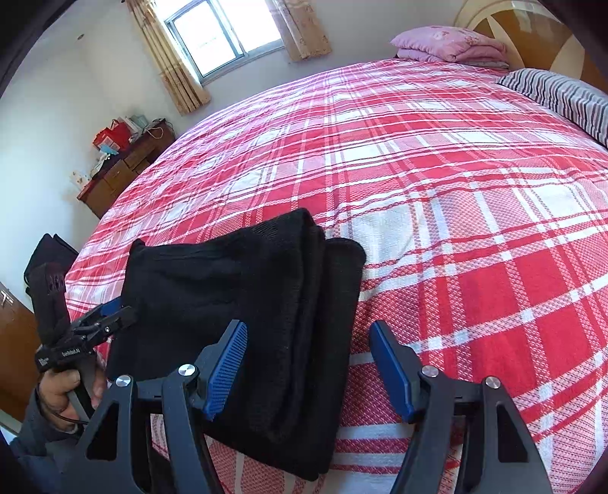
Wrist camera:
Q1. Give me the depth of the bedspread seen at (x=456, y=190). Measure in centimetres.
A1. approx. 14.3 cm

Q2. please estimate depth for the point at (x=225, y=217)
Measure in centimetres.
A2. approx. 27.2 cm

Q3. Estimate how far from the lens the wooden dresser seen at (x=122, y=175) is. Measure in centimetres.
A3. approx. 148.6 cm

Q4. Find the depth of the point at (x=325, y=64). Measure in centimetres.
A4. approx. 152.4 cm

